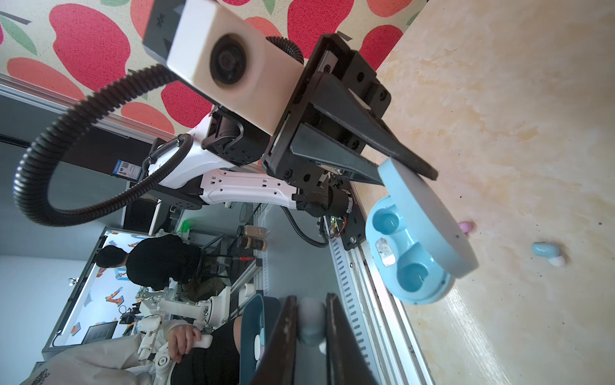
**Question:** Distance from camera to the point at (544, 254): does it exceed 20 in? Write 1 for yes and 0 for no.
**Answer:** 0

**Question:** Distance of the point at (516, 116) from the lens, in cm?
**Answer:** 29.6 cm

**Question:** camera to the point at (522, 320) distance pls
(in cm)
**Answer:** 24.3 cm

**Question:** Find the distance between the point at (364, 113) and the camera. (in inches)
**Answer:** 4.3 in

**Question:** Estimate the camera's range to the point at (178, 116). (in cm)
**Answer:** 63.5 cm

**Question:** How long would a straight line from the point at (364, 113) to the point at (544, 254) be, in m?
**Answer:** 0.281 m

